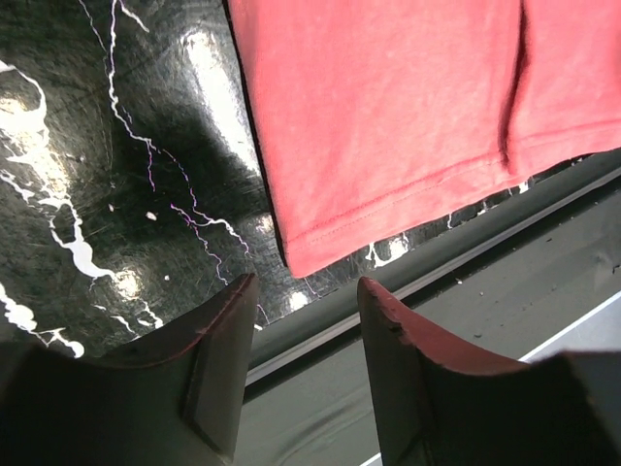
the point at (442, 194) depth (centimetres): 20.9
the point at (601, 172) range from camera (centimetres): 28.1
distance between the point at (601, 172) and the point at (416, 296) (centimetres): 17.5
